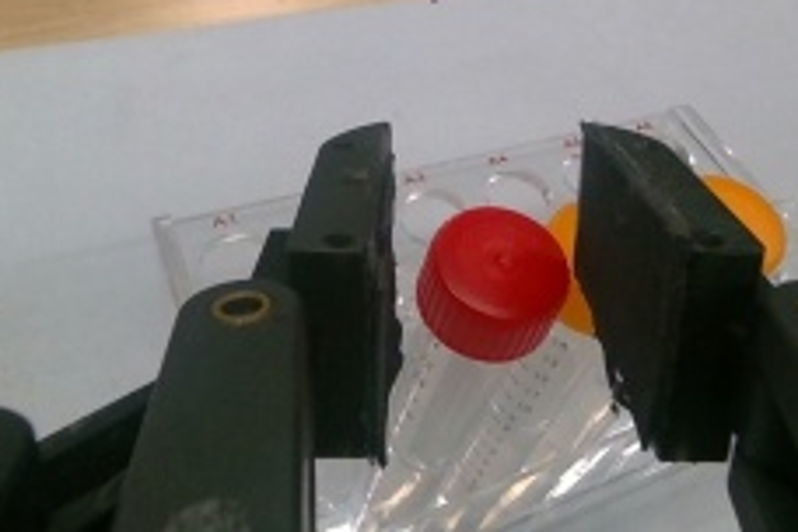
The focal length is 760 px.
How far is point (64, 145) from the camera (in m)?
0.272
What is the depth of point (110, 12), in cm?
35.2
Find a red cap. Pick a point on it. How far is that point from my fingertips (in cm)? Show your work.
Where the fingertips would meet: pixel (476, 192), depth ~ 11.2 cm
Red cap: pixel (495, 274), depth ~ 9.3 cm
Forward = object depth - fingertip depth = 9.3 - 11.2 = -1.9 cm
Right of the fingertips ~ 0.1 cm
Down from the fingertips ~ 1.0 cm
Total distance = sqrt(forward**2 + right**2 + down**2) = sqrt((-1.9)**2 + 0.1**2 + 1.0**2) = 2.1 cm
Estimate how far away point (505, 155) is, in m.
0.298
